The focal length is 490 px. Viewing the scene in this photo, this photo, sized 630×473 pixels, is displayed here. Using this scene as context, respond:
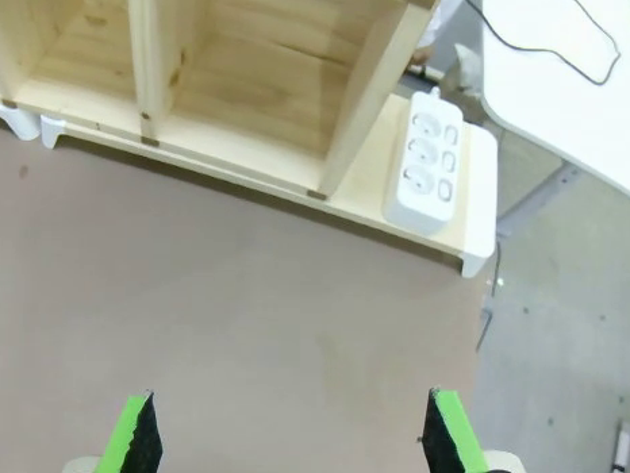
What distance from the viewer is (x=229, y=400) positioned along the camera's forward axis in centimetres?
46.9

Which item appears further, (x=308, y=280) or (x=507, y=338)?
(x=507, y=338)

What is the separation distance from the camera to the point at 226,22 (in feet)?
1.816

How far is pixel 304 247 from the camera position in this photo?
55.9 cm

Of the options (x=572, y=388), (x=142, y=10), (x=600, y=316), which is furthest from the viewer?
(x=600, y=316)

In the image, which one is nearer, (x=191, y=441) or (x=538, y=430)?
(x=191, y=441)

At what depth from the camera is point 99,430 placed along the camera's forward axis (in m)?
0.424

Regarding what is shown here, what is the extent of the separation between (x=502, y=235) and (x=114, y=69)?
101.7 centimetres

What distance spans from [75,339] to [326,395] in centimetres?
27.0

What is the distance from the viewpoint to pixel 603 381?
5.341ft

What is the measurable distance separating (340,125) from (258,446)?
333 millimetres

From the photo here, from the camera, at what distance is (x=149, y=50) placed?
0.380 m

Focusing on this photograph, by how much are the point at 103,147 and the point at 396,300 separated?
15.54 inches

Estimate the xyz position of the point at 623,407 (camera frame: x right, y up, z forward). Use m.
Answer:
(1.251, -0.653, 1.605)

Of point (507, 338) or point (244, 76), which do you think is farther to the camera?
point (507, 338)

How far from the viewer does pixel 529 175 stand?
1.910m

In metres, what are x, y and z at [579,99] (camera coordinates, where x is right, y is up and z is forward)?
(0.527, 0.278, 0.854)

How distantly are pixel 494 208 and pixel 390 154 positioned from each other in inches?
5.81

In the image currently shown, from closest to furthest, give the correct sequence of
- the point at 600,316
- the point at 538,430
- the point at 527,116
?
1. the point at 527,116
2. the point at 538,430
3. the point at 600,316

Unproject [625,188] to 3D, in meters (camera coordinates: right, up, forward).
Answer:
(0.583, 0.098, 0.791)

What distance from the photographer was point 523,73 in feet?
2.733

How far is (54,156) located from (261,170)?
0.260 m

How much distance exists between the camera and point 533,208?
1.072 meters
